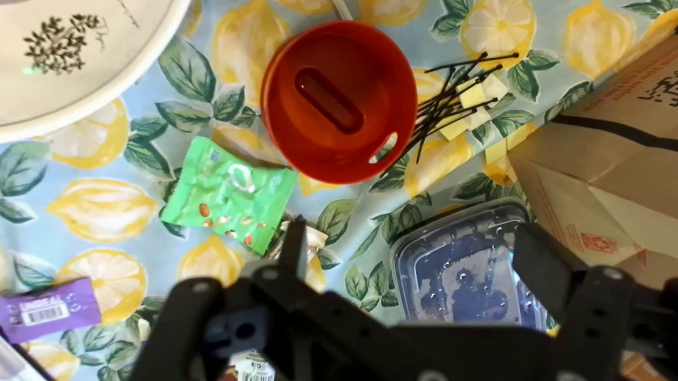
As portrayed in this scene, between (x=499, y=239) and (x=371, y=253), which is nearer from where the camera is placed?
(x=499, y=239)

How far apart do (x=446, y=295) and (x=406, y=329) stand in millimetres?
303

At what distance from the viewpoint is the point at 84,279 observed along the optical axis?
35.0 cm

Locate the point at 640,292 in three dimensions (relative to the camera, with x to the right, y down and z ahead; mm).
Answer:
(88, 30, 114)

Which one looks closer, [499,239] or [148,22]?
[148,22]

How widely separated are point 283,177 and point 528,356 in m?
0.29

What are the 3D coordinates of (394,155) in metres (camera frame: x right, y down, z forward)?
(0.044, -0.029, 0.315)

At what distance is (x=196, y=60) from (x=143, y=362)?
29.1 centimetres

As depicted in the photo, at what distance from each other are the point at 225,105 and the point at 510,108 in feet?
0.88

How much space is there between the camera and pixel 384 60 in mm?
325

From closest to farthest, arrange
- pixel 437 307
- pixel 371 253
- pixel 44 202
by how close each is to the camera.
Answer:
pixel 44 202, pixel 437 307, pixel 371 253

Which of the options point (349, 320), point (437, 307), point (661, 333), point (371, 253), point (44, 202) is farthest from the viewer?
point (371, 253)

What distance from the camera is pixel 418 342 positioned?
9.0 cm

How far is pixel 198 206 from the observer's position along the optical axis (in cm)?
33.5

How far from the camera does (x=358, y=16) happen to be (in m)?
0.33

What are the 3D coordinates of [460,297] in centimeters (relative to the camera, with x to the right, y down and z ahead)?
(11.8, 10.4, 38.1)

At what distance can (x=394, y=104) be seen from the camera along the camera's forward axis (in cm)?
34.0

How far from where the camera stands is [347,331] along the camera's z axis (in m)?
0.09

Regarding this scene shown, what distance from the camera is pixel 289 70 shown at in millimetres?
327

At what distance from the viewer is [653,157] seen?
11.87 inches

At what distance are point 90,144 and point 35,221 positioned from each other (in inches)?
3.29

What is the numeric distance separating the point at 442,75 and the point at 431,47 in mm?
28

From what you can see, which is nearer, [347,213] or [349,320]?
[349,320]
